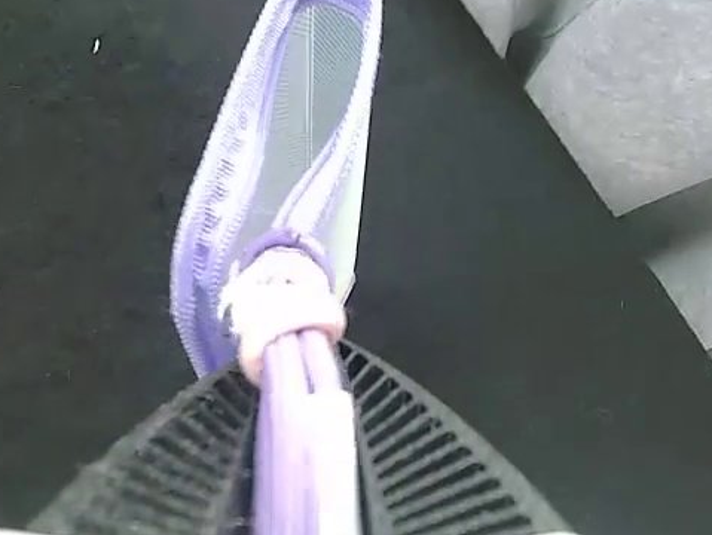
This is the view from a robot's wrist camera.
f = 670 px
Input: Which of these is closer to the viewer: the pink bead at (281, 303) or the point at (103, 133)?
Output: The pink bead at (281, 303) is closer.
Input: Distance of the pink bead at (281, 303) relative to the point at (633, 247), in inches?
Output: Just about 16.6 in.
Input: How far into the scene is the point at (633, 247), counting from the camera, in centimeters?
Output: That's 48.2 cm.
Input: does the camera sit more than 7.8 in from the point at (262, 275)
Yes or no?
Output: no
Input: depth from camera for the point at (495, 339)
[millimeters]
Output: I'd estimate 418 mm.
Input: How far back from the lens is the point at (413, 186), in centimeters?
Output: 43.8 cm or so.
